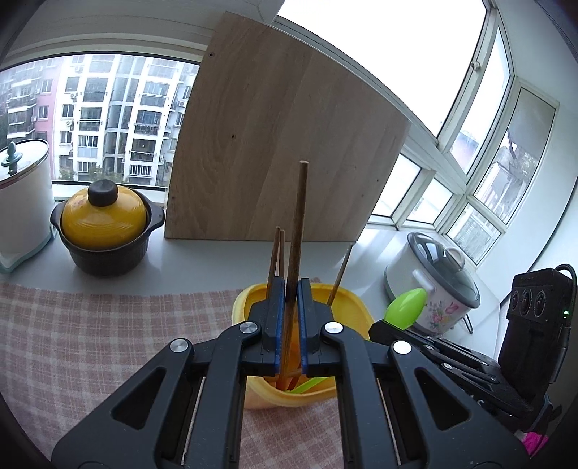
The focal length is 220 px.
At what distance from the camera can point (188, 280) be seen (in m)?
0.326

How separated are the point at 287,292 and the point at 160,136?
0.442m

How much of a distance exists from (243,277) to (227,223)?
0.367 feet

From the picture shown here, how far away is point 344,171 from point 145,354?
51.9cm

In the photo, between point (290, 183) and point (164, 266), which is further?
point (290, 183)

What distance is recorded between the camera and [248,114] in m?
0.327

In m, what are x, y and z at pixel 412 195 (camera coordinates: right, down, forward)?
(0.563, -0.147, 0.905)

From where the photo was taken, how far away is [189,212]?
1.221 feet

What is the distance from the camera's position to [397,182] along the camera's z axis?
2.840ft

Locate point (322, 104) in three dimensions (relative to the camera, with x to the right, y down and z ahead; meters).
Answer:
(0.062, -0.236, 0.377)

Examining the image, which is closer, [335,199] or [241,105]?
[241,105]

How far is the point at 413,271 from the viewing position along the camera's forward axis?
1.355 feet

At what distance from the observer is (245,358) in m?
0.067

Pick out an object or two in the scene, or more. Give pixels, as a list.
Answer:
- brown wooden chopstick (299, 217)

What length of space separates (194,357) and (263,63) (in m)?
0.381

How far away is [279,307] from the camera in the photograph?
3.70 inches

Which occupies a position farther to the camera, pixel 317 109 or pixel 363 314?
pixel 317 109

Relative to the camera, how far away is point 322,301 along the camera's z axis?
0.799 feet
